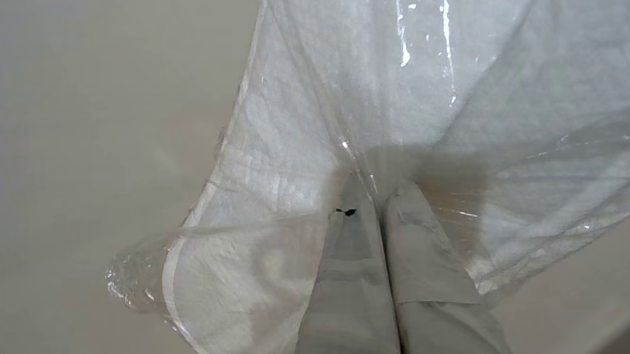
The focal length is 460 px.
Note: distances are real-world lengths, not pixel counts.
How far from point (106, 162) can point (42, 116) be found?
56mm

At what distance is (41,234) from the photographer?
13.41 inches

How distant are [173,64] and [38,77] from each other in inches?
3.97

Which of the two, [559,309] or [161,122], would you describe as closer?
[161,122]

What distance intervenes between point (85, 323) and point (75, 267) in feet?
0.14

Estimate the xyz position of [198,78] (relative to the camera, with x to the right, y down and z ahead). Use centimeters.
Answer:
(-7.1, -6.0, 29.3)

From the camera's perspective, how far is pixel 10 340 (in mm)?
362

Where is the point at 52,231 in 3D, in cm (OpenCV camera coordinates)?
(-18.9, 4.0, 33.8)

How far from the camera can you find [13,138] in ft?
1.09

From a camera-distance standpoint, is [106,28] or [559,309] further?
[559,309]

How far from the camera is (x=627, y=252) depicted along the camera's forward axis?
1.433 feet

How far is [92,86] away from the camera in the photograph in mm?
312

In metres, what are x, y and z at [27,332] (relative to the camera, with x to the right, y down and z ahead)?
(-0.222, 0.121, 0.356)

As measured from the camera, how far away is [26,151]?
333 millimetres

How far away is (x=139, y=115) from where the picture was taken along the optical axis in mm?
307

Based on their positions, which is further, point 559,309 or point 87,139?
point 559,309

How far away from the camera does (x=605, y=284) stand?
44.5 cm

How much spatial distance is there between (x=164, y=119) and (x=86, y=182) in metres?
0.08

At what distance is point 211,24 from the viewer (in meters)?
0.29

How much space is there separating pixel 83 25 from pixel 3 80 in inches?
2.94

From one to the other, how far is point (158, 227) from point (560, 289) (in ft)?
1.30
